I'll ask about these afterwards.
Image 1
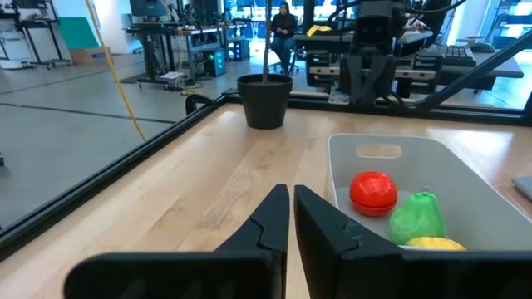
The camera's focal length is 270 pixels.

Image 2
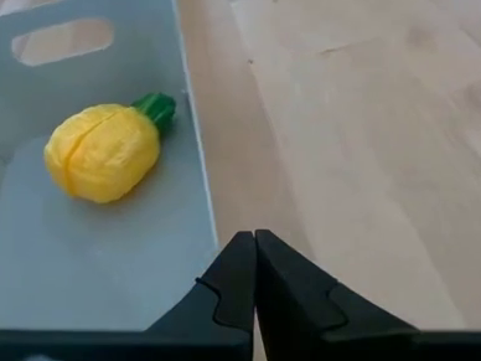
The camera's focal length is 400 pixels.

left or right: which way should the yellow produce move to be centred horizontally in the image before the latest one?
left

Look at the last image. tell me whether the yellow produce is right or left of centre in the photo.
left

